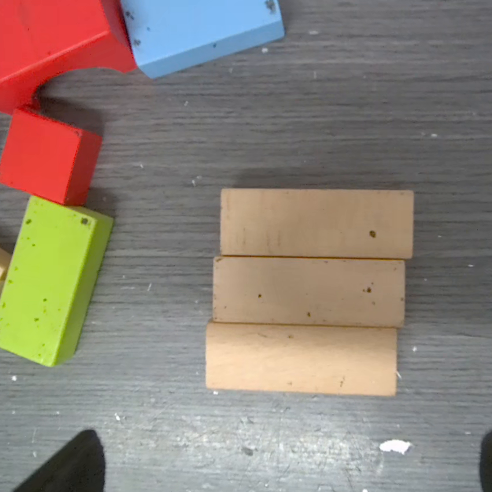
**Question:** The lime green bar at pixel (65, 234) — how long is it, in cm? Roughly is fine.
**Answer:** ~6 cm.

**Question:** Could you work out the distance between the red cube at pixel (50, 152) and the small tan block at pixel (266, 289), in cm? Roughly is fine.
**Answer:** ~10 cm.

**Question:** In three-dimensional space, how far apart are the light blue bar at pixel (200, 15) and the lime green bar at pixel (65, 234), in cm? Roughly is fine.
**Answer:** ~10 cm.

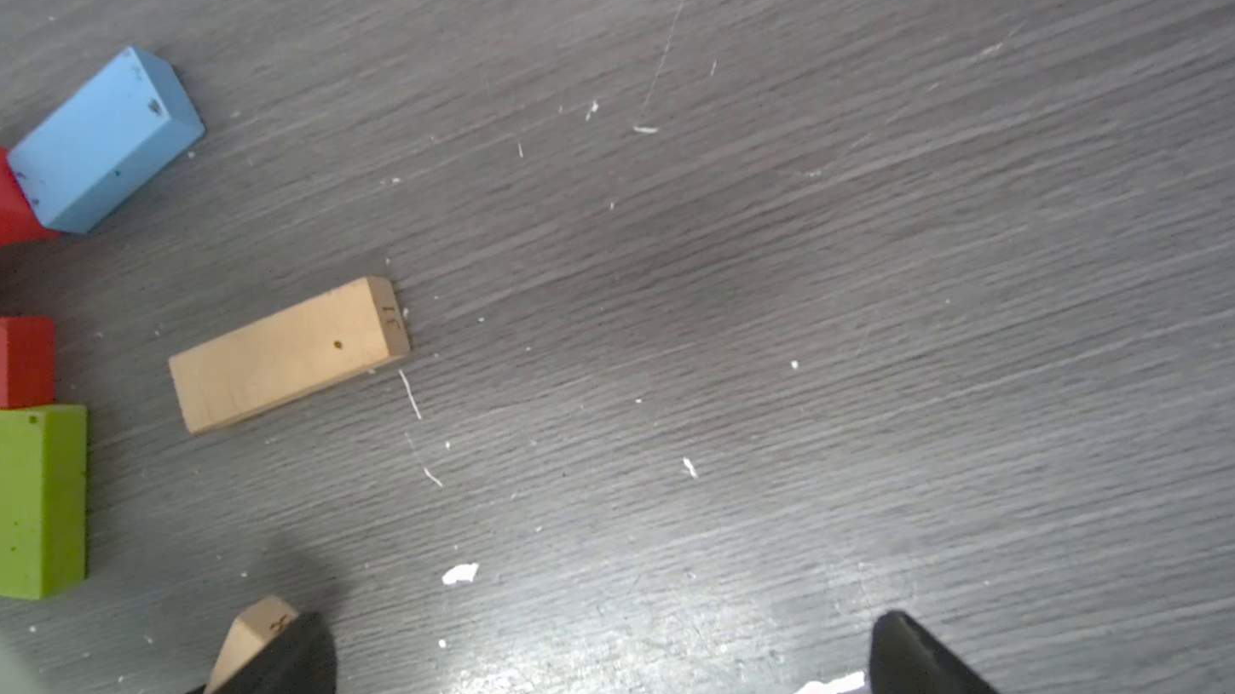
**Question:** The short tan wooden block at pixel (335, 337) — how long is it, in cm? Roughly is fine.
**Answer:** ~8 cm.

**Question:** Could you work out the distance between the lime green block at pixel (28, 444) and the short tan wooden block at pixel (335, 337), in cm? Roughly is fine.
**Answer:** ~12 cm.

